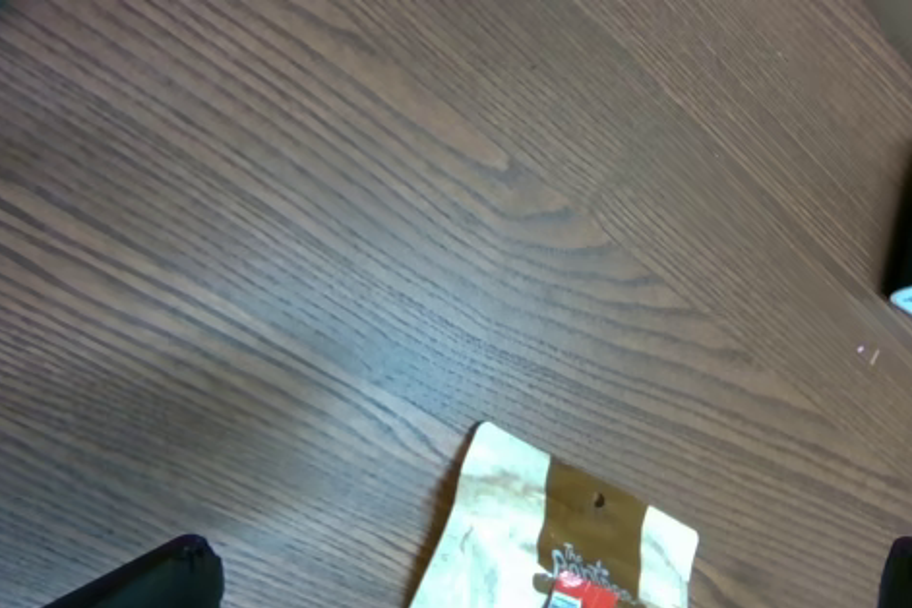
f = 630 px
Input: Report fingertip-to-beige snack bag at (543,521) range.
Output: Around 0.195 meters
